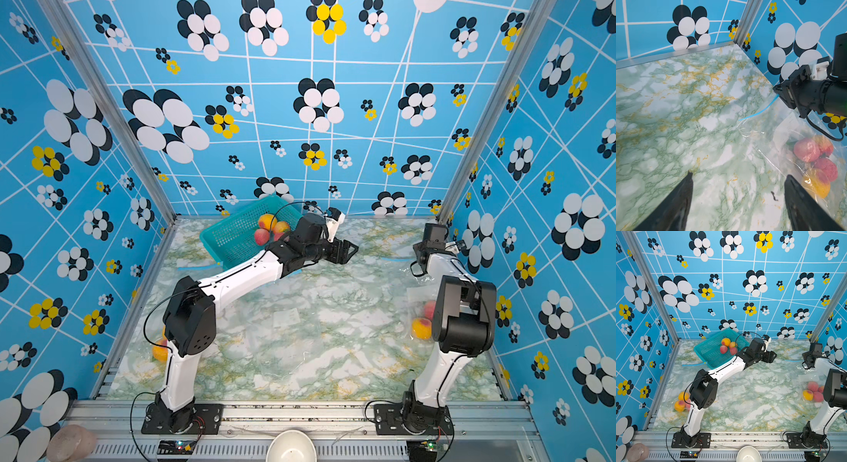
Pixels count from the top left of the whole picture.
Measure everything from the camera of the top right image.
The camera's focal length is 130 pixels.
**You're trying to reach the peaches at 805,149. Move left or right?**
right

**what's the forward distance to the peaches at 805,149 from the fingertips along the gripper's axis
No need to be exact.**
roughly 22 cm

